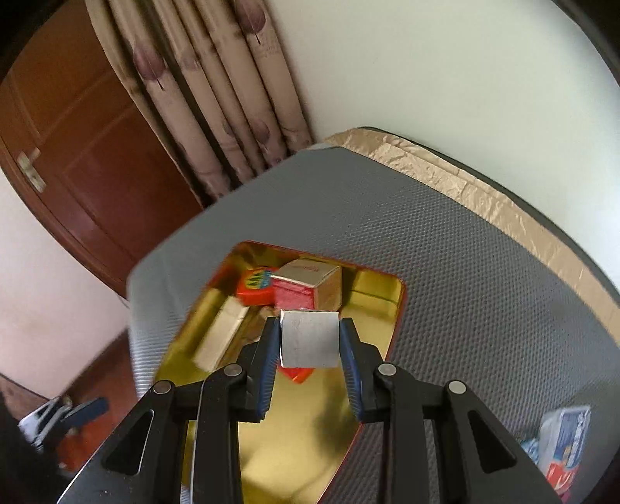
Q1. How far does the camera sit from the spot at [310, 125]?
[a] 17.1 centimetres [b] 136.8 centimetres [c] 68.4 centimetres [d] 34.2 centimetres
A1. [c] 68.4 centimetres

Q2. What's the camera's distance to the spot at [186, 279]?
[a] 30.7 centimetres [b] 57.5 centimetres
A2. [a] 30.7 centimetres

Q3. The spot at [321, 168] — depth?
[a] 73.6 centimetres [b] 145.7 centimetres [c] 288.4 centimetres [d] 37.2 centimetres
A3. [d] 37.2 centimetres

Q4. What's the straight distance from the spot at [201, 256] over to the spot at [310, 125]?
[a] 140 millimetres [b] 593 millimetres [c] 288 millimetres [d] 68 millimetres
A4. [b] 593 millimetres

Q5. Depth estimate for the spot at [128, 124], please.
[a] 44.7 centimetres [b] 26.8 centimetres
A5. [a] 44.7 centimetres

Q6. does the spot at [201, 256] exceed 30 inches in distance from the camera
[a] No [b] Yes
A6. [a] No

